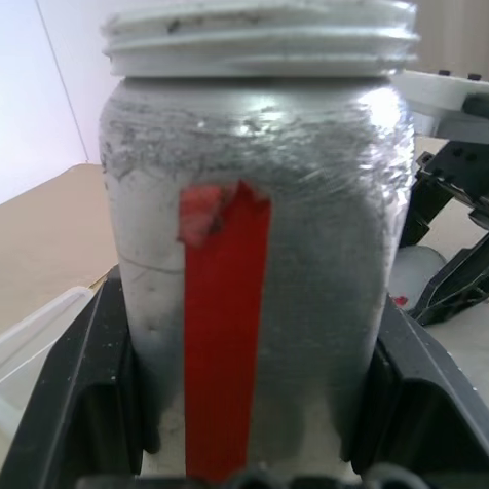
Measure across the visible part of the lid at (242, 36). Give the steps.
Physical size ≈ 4.5 cm
Endpoints: (106, 36), (417, 36)
Size in the image = 417 - 106 = 311 px
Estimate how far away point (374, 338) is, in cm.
6.2
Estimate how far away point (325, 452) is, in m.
0.066
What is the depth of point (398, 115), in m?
0.057
